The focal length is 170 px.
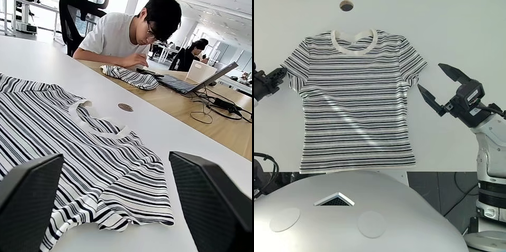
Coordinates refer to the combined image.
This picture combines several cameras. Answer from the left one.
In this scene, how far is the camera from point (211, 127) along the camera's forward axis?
54.4 centimetres

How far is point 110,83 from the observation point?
60.4cm

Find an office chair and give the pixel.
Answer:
(82,9)

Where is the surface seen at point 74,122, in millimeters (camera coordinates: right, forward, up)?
(-97, 318, 6)

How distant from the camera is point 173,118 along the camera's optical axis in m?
0.496

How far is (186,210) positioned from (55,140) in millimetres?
225

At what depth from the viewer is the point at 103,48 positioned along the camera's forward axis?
36.44 inches

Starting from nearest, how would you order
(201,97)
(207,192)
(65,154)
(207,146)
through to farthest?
(207,192), (65,154), (207,146), (201,97)

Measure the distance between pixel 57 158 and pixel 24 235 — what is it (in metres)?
0.037

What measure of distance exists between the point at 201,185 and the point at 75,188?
0.532 ft

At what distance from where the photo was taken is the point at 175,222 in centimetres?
19.8

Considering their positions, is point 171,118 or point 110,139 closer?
point 110,139

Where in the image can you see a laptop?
(186, 82)

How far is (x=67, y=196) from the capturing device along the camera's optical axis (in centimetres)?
18.2

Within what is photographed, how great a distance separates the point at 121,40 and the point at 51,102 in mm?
716

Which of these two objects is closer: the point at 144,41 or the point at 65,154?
the point at 65,154

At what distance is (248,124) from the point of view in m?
0.679

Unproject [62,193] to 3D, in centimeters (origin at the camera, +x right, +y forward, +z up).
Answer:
(-7.0, 18.2, -7.5)

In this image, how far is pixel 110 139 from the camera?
0.307 m
